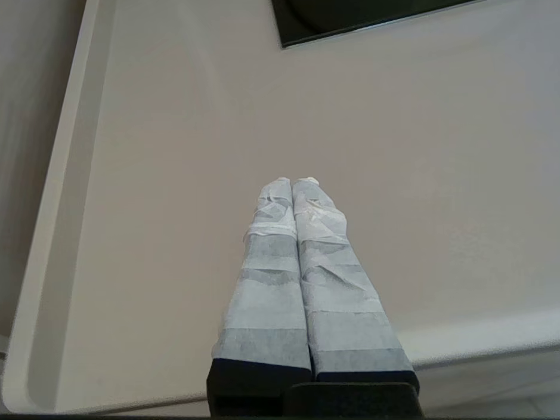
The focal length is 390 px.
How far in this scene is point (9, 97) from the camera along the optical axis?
0.319m

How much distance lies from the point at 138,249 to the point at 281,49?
213mm

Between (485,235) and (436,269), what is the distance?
0.037 meters

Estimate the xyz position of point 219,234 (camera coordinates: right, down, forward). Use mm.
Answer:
(-43, 17, 270)

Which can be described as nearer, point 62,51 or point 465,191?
point 465,191

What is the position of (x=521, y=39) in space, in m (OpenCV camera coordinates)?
(0.186, -0.132, 0.308)

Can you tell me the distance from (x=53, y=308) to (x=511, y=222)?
296mm

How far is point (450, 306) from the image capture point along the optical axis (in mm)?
224

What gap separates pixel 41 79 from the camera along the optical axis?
1.182ft

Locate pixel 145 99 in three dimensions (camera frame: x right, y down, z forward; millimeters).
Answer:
(-123, -101, 348)

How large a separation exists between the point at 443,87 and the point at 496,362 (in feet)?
0.638

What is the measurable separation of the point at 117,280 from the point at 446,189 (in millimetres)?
232

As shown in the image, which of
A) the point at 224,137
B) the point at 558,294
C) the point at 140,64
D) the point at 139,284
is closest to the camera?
the point at 558,294

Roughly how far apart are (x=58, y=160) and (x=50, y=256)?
84mm

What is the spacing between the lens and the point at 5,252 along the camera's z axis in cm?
29.2

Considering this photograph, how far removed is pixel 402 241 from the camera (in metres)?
0.247

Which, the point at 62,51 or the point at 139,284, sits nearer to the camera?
the point at 139,284

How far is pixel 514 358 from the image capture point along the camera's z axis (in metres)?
0.213

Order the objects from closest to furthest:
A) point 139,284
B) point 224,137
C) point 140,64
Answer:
point 139,284 → point 224,137 → point 140,64

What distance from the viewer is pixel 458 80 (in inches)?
11.77

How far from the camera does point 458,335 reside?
21.6 centimetres

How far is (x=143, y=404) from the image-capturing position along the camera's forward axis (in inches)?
8.76
